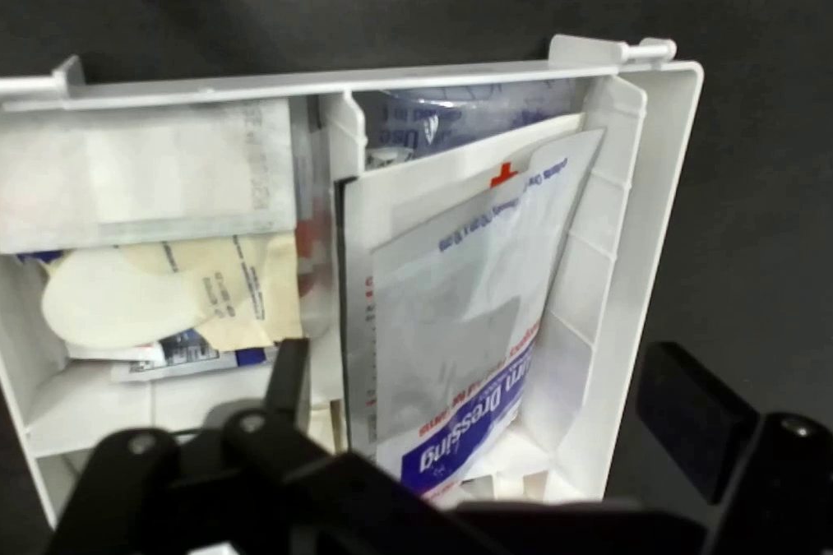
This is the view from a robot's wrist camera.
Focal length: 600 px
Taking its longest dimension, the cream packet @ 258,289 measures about 8cm.
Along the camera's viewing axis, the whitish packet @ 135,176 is 17cm out.
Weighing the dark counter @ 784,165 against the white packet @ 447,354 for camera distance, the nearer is the white packet.
